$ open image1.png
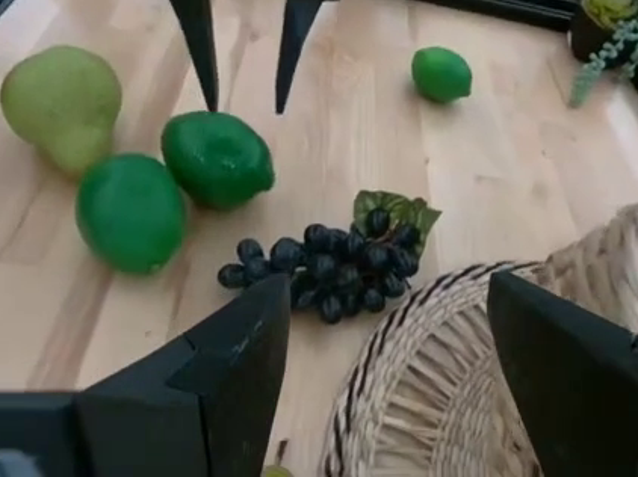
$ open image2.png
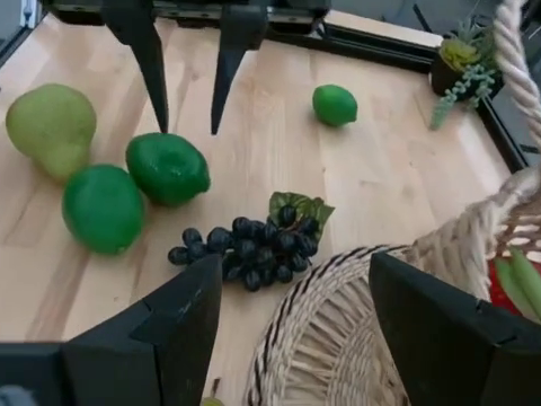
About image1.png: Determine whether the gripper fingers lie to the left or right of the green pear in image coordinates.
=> right
